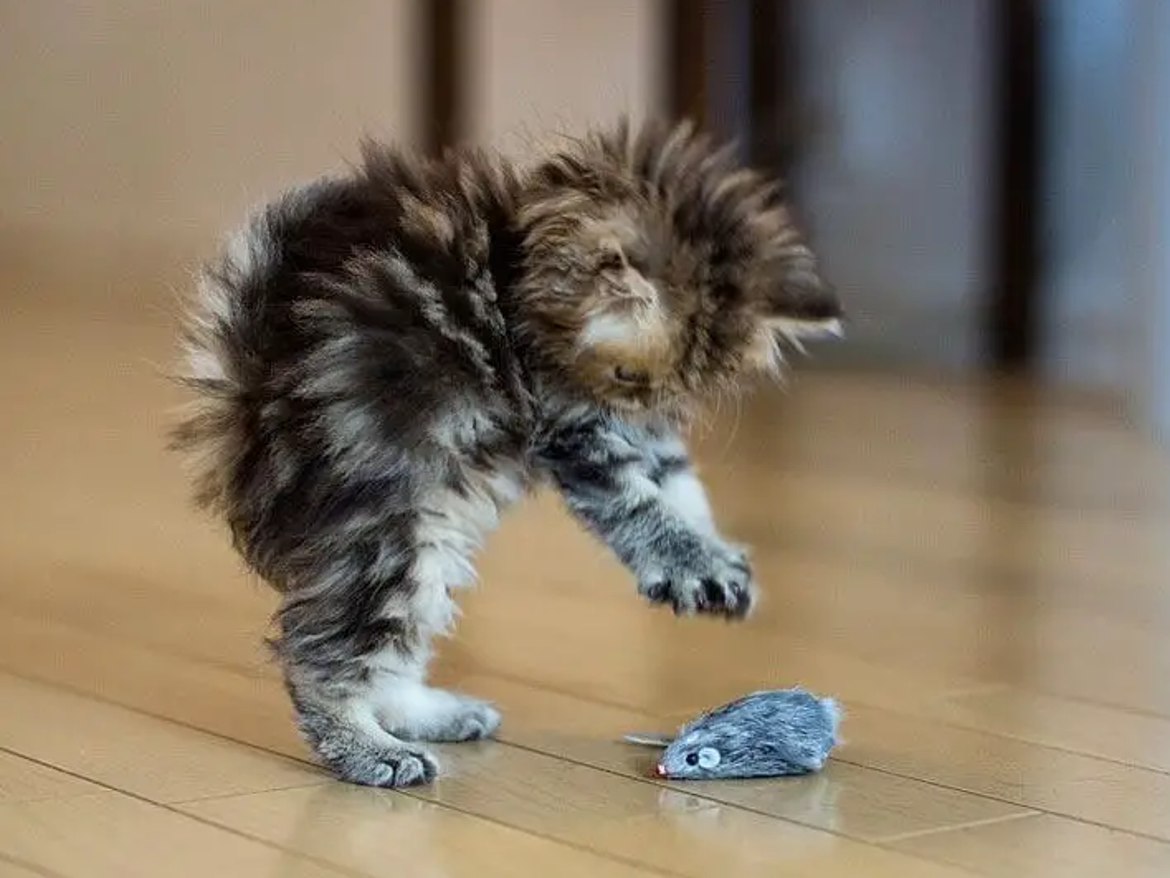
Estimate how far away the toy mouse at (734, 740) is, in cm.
151.5
